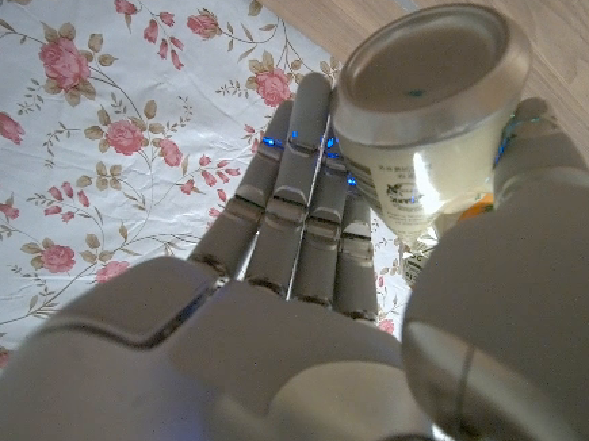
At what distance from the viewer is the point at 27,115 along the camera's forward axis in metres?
0.477

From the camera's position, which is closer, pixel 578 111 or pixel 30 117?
pixel 578 111

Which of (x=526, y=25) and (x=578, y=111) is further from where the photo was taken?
(x=578, y=111)

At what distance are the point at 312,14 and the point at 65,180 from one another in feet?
1.427

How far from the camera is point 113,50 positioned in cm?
47.1

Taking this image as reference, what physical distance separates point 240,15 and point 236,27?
17 millimetres

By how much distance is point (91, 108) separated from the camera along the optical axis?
1.601 ft

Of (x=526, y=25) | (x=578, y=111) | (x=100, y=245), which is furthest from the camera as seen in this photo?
(x=100, y=245)

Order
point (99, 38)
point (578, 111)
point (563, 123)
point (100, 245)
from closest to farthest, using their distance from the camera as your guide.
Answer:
1. point (578, 111)
2. point (563, 123)
3. point (99, 38)
4. point (100, 245)

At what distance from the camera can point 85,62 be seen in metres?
0.470

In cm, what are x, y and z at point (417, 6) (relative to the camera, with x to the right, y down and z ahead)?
(10.9, -17.3, 26.0)

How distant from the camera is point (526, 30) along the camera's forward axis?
21.3cm

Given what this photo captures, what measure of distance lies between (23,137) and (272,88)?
0.366 meters

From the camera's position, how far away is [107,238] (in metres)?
0.552

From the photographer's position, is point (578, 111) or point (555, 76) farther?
point (578, 111)

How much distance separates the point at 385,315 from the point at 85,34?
29.43 inches

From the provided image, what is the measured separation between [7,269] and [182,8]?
0.470m

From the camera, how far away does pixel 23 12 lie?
44.1 centimetres

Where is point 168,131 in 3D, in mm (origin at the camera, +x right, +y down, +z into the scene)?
(-198, -130, 516)

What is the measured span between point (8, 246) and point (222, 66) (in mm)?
427

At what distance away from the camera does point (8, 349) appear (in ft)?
1.886

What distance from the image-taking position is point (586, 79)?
0.726 ft

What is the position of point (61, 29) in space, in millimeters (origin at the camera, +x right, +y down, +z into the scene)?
(-308, -236, 453)
